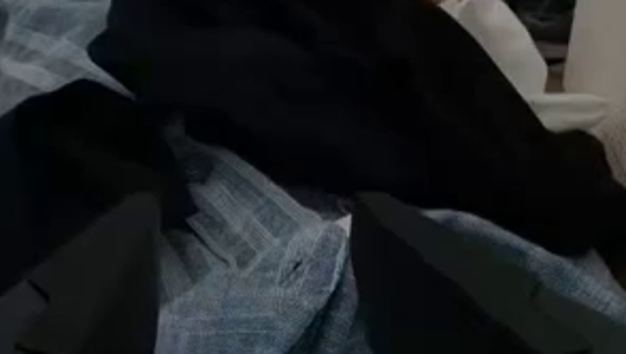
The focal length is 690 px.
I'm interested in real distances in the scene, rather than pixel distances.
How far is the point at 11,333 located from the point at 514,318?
0.047 metres

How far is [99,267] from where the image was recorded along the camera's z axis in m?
0.076

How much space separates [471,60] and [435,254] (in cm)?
21.5

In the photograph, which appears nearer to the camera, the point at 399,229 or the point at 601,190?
the point at 399,229

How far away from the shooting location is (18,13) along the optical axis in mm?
301

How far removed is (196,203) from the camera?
0.756 ft

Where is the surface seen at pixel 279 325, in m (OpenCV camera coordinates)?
(-0.008, 0.033, 0.161)

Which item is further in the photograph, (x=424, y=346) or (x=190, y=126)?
(x=190, y=126)

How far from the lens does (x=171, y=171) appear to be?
0.223 meters

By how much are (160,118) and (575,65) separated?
31.0 cm

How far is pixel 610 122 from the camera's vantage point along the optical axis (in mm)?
388

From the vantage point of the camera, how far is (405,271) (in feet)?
0.293

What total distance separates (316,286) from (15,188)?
10.1cm

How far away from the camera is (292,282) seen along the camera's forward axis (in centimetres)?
17.2

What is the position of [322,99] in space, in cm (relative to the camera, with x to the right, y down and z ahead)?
(0.3, -2.8, 25.3)

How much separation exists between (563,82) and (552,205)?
0.238 m

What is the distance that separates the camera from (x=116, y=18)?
0.238 meters

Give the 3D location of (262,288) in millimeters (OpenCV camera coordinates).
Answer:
(-13, 26, 169)

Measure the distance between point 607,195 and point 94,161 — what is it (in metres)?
0.206

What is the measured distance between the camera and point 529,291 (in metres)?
0.079

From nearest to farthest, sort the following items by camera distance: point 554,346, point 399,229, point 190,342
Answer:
1. point 554,346
2. point 399,229
3. point 190,342

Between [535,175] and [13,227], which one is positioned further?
[535,175]

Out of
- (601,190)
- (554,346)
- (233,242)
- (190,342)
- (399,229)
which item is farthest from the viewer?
(601,190)
